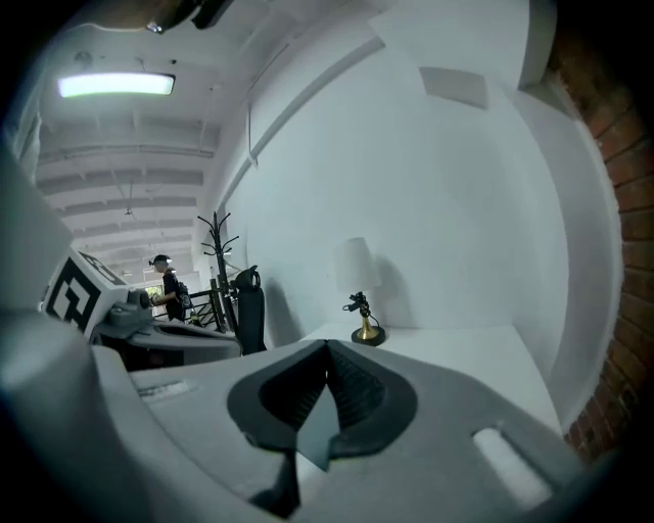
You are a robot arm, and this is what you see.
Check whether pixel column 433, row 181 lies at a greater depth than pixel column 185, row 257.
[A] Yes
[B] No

[B] No

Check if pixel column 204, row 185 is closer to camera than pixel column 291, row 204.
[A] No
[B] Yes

[A] No

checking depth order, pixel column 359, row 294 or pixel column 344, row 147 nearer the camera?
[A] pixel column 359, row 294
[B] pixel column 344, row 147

[A] pixel column 359, row 294

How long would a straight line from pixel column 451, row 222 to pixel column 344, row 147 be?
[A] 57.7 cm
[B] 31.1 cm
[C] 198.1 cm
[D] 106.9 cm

[A] 57.7 cm

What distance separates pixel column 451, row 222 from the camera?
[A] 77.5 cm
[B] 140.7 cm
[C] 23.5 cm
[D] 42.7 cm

[D] 42.7 cm

